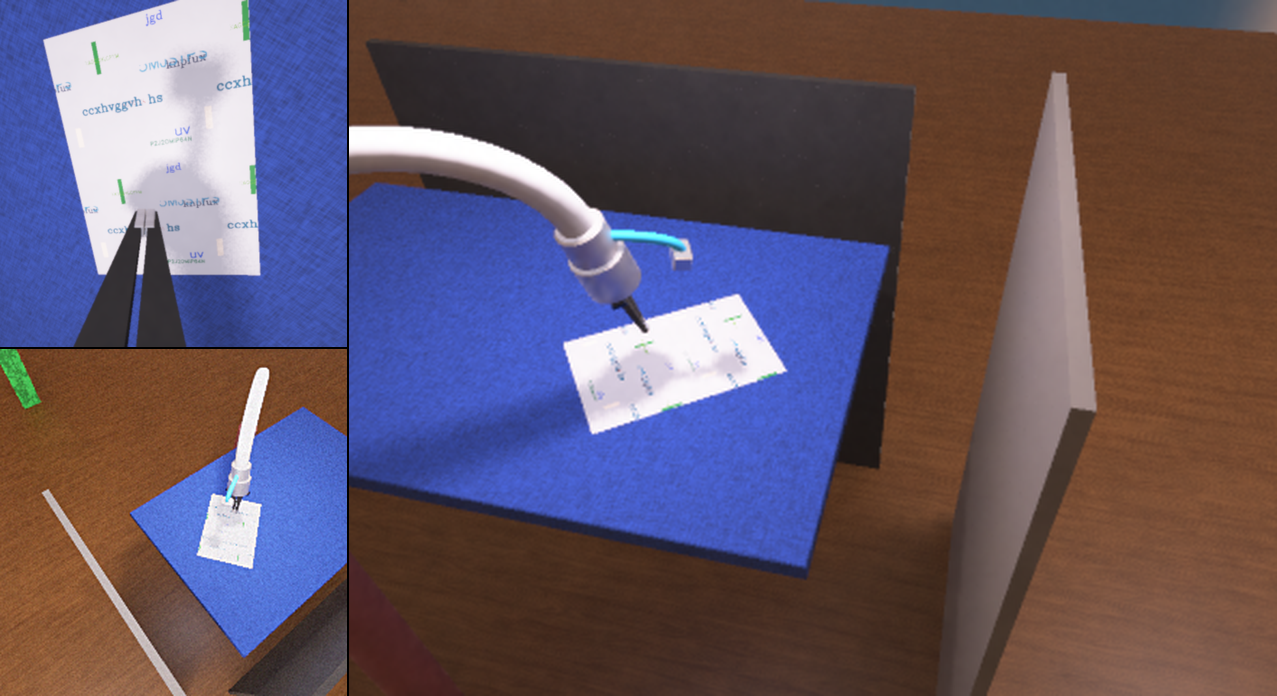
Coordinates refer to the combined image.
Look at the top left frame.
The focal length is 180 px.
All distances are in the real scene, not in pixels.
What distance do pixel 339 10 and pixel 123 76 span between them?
0.647 feet

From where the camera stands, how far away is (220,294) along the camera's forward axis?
9.15 inches

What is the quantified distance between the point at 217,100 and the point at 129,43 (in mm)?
108

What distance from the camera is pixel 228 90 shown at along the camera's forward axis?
182mm

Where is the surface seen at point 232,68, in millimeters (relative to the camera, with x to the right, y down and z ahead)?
(56, -101, 178)

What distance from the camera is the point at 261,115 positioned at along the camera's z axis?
0.185m

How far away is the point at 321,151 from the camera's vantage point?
7.37 inches

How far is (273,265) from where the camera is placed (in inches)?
8.55

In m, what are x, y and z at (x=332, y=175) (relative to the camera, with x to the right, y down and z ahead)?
(0.156, 0.002, 0.191)

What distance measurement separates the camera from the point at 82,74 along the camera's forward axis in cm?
19.1

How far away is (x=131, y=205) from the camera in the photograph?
0.716ft

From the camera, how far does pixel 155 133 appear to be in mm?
197

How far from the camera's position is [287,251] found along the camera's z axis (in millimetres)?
212

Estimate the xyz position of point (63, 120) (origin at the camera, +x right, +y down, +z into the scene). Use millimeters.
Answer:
(-131, -63, 204)

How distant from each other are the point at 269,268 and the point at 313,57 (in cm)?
21.9

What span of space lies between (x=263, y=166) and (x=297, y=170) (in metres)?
0.033

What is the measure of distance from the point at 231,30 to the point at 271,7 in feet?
0.117
